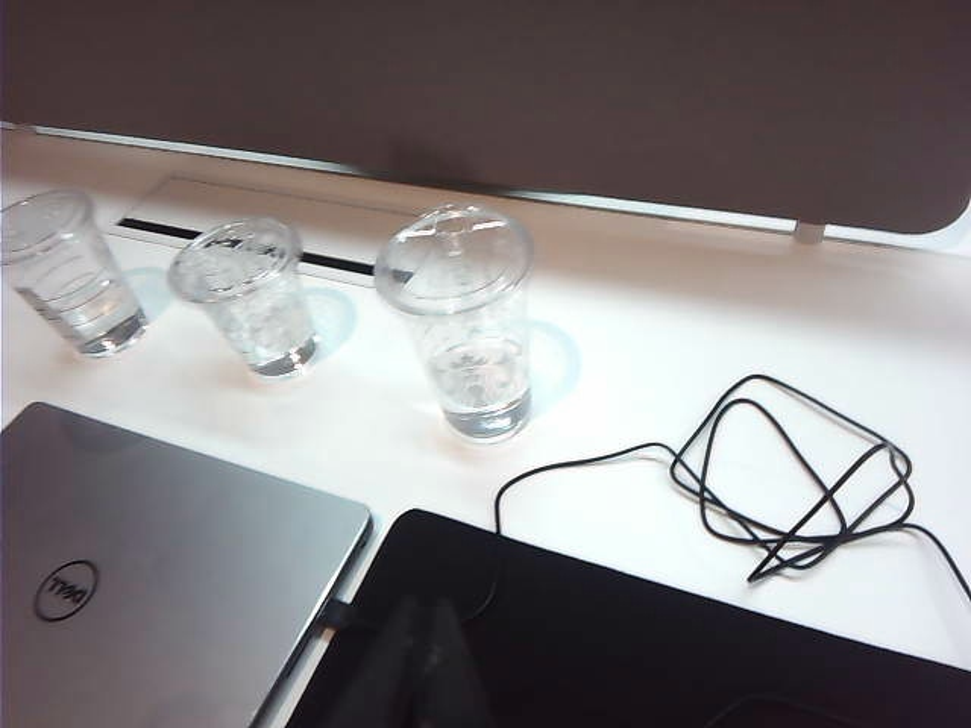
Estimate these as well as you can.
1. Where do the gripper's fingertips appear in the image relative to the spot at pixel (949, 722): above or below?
Above
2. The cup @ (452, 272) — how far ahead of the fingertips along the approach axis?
About 30.8 centimeters
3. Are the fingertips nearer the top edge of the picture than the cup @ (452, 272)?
No
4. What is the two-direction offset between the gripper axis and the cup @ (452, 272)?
Left by 2.2 centimeters, then down by 8.4 centimeters
